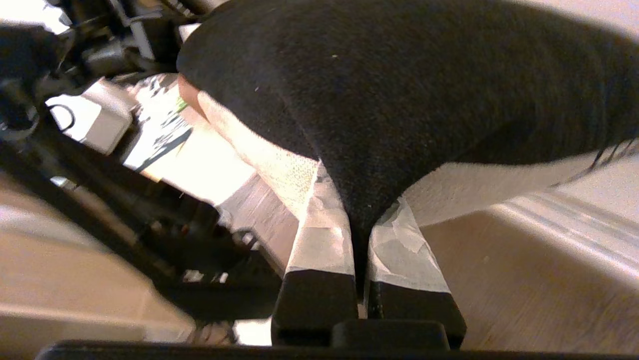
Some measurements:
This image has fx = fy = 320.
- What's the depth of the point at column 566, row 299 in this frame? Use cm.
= 68.3
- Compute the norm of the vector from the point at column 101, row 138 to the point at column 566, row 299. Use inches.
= 135.5
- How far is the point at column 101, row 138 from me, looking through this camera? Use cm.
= 291.5
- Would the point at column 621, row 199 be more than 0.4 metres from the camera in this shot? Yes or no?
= Yes
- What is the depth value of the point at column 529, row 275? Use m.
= 0.744
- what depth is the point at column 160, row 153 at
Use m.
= 2.557
